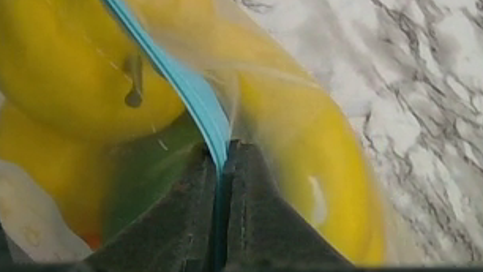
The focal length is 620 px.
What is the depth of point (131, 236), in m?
0.09
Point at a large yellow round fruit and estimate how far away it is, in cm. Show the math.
Pixel: (73, 170)
Edges: (2, 108), (106, 206)
Apparent size = √((106 - 2)² + (206 - 108)²) = 143 px
True size ≈ 5.0 cm
Depth = focal length · true size / apparent size = 620 · 5.0 / 143 = 21.7 cm
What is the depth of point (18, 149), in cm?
21.2
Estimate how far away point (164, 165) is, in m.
0.18
